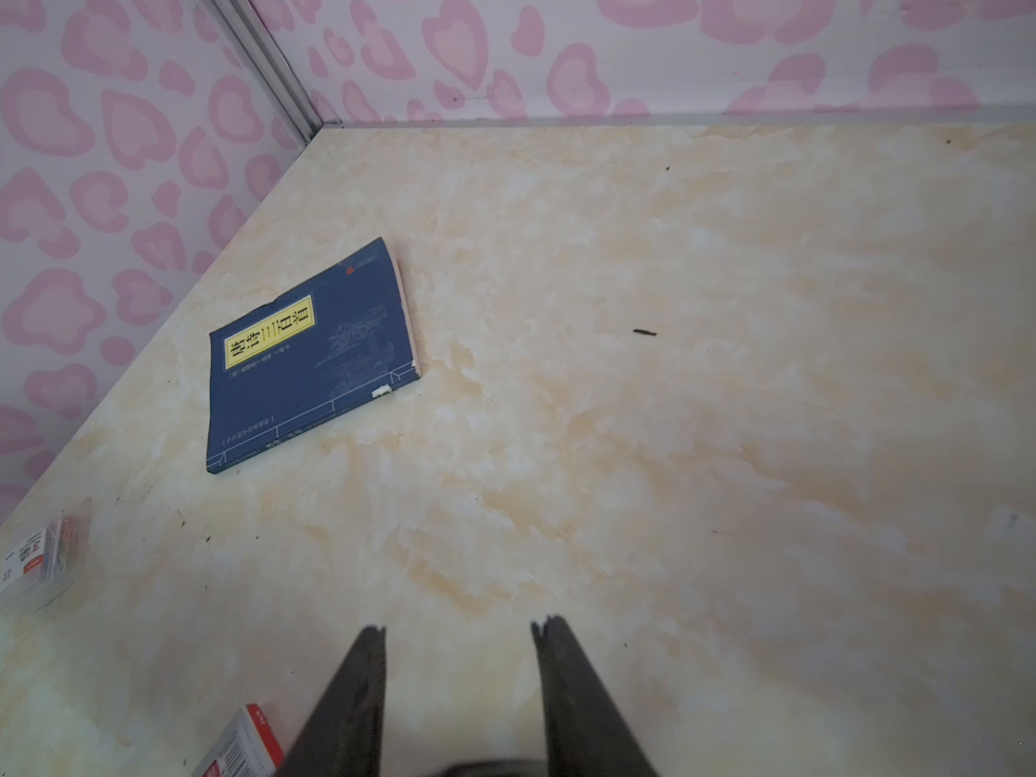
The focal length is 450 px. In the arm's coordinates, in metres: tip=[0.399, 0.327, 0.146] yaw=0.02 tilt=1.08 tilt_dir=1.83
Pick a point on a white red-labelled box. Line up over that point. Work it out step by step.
White red-labelled box: at (239, 751)
Where the gripper would land: (576, 672)
Offset right in the picture ~ -0.177 m
Offset up in the picture ~ -0.030 m
Picture right, in the arm's axes = (cos(yaw), sin(yaw)) = (cos(0.02), sin(0.02)) = (1.000, 0.020)
Picture up, in the arm's axes = (-sin(yaw), cos(yaw)) = (-0.020, 1.000)
Move = offset right * picture right + offset up * picture up = -0.177 * (1.000, 0.020) + (-0.030) * (-0.020, 1.000) = (-0.176, -0.034) m
New position = tip + move = (0.399, 0.327) + (-0.176, -0.034) = (0.223, 0.293) m
Distance to move = sqrt((-0.176)**2 + (-0.034)**2) = 0.179 m
Lined up to begin with (within 0.02 m)? 0.179 >= 0.02, so no
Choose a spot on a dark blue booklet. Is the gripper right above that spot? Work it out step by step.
Dark blue booklet: at (308, 354)
Where the gripper would land: (576, 672)
Offset right in the picture ~ -0.180 m
Offset up in the picture ~ 0.210 m
Picture right, in the arm's axes = (cos(yaw), sin(yaw)) = (cos(0.02), sin(0.02)) = (1.000, 0.020)
Picture up, in the arm's axes = (-sin(yaw), cos(yaw)) = (-0.020, 1.000)
Move = offset right * picture right + offset up * picture up = -0.180 * (1.000, 0.020) + 0.210 * (-0.020, 1.000) = (-0.184, 0.206) m
New position = tip + move = (0.399, 0.327) + (-0.184, 0.206) = (0.215, 0.533) m
Distance to move = sqrt((-0.184)**2 + 0.206**2) = 0.276 m
Lined up (within 0.02 m)? 0.276 >= 0.02, so no
